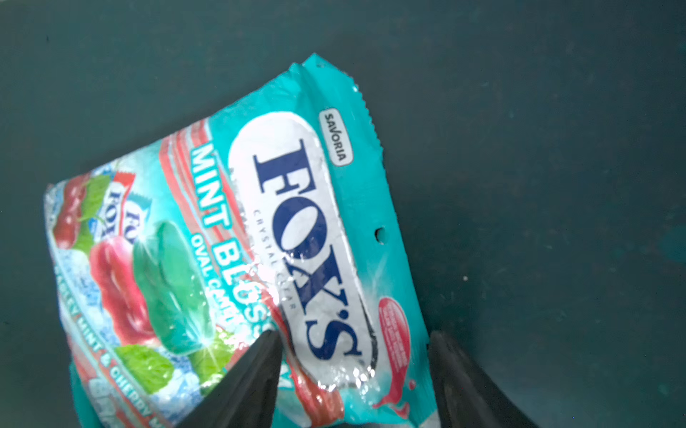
The camera is separated from pixel (313,376) by 8.7 cm.
The camera sees pixel (548,29) at a depth of 9.3 cm.
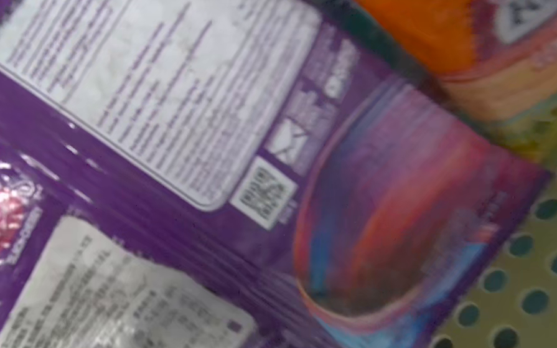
The camera is separated from pixel (10,209) by 8.6 cm.
The camera sees pixel (131,307) at a depth of 10.4 cm.
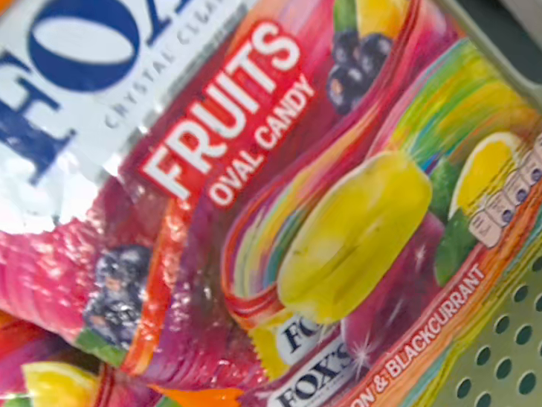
The camera is separated from pixel (223,77) by 13.4 cm.
The camera sees pixel (245,305) at a depth of 13.5 cm.
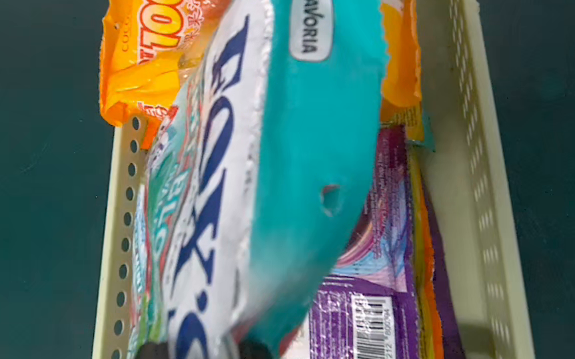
The camera is separated from pixel (410,283) by 23.5 cm.
The camera sees pixel (440,190) at a depth of 29.6 cm.
